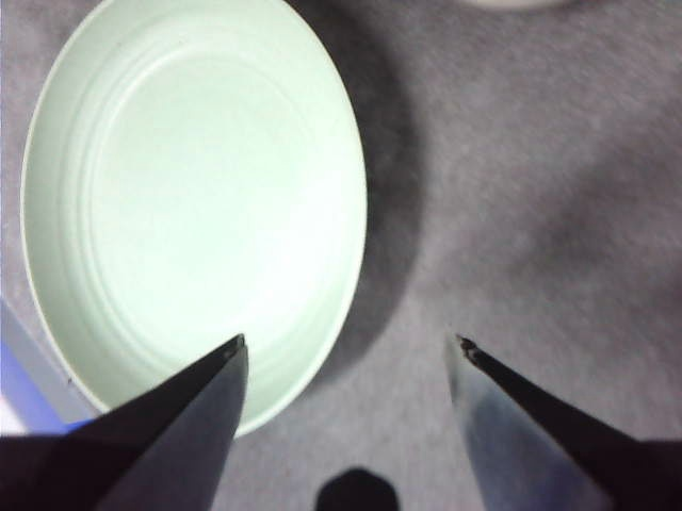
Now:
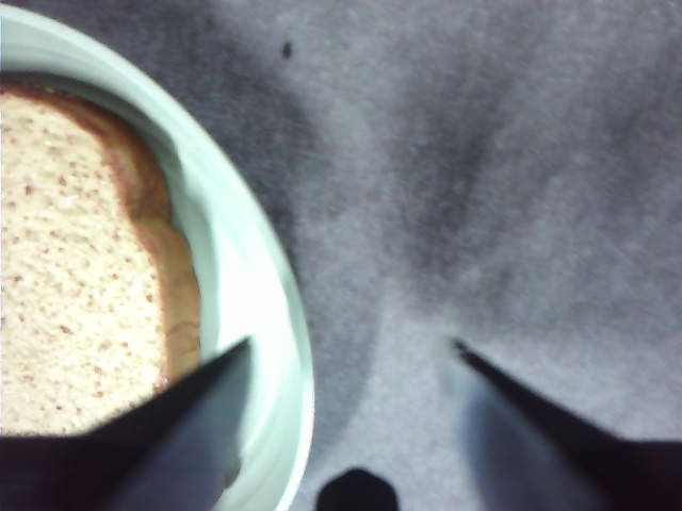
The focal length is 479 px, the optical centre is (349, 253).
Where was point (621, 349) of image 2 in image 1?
out of view
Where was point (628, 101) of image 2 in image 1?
out of view
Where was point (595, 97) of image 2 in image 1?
out of view
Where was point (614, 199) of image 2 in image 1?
out of view
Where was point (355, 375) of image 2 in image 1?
out of view
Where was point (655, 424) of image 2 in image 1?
out of view
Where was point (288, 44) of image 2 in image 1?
out of view
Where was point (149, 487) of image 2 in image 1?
on the gripper
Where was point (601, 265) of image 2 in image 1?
out of view
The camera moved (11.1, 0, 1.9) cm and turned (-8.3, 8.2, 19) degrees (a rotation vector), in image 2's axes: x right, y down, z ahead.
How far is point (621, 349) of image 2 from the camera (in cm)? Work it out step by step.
In image 1: out of view, so can't triangulate
Estimated depth ≈ 13.2 cm
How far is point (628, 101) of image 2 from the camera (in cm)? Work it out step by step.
In image 1: out of view, so can't triangulate
Estimated depth ≈ 11.5 cm
